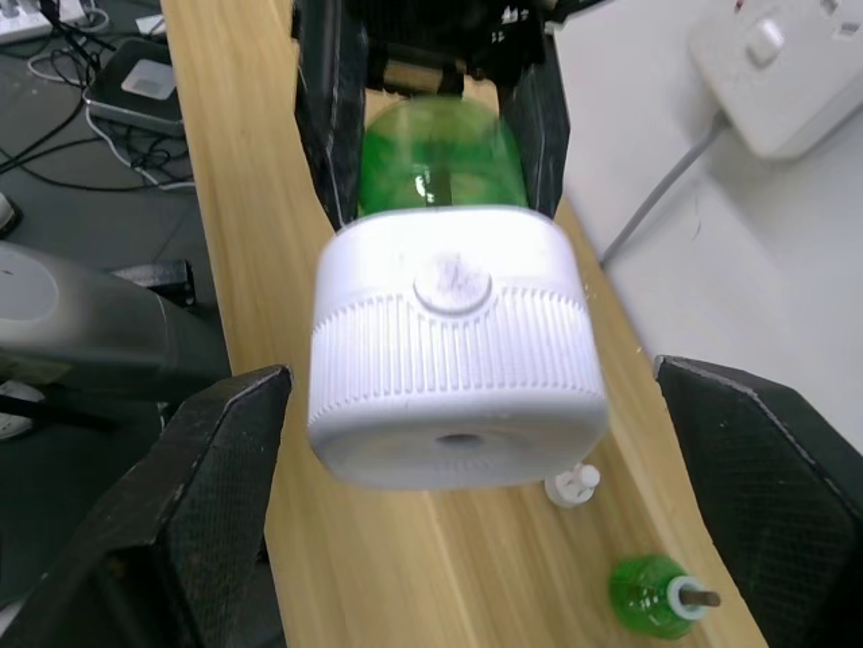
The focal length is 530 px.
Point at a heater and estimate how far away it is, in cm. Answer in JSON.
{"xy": [453, 353], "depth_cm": 8.4}
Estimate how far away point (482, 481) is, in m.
0.116
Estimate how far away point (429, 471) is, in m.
0.107
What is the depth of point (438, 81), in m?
0.157
